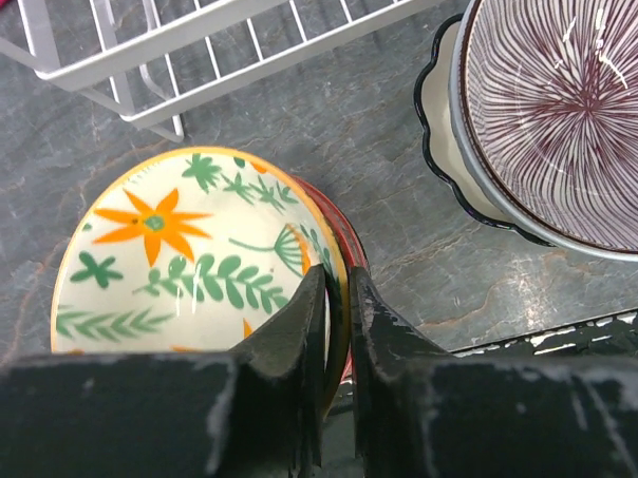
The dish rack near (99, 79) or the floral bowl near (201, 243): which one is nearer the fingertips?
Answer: floral bowl
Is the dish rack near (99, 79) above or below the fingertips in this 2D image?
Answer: above
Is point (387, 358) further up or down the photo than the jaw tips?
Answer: down
